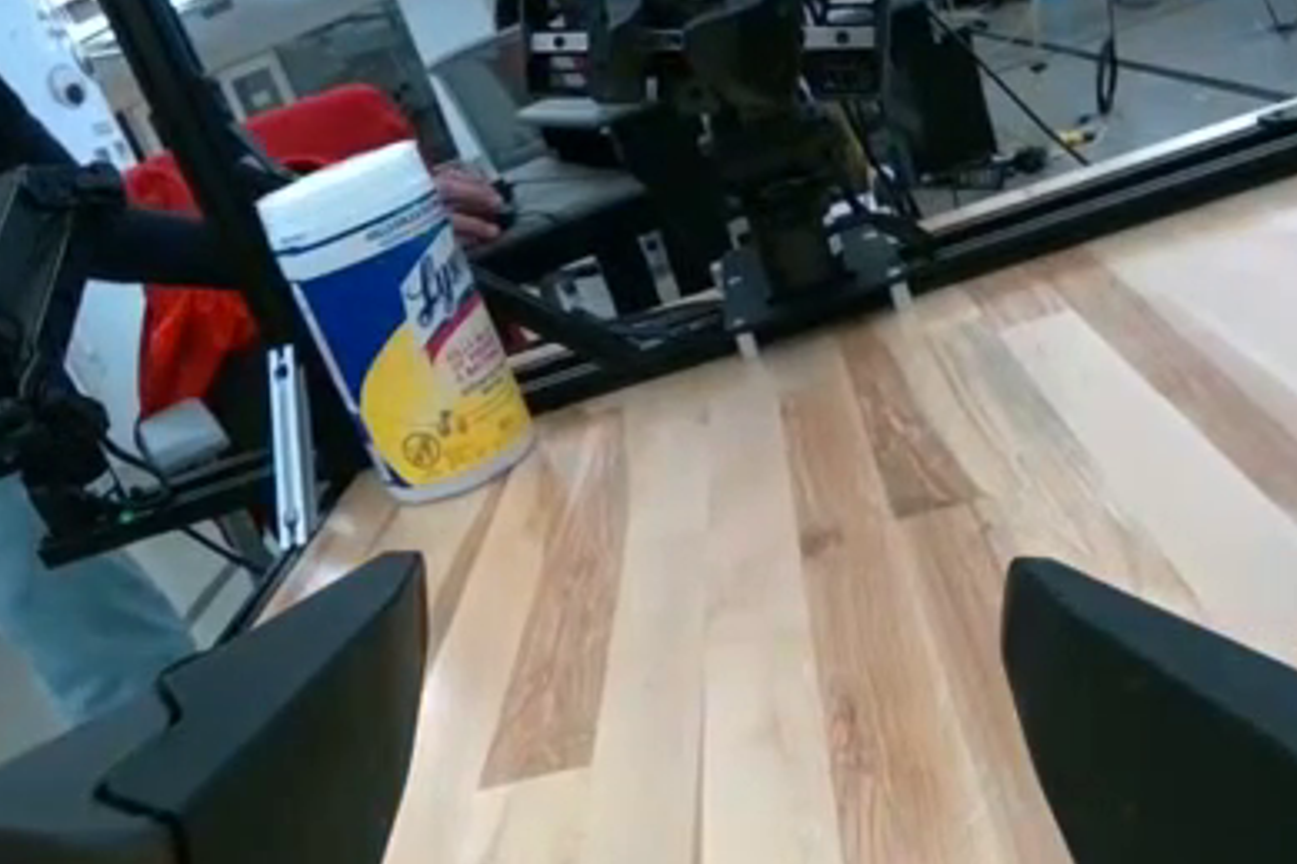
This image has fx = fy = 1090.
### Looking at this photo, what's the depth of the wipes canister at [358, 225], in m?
0.64 m

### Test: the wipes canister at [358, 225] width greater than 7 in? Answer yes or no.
no

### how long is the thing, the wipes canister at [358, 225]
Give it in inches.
8 in

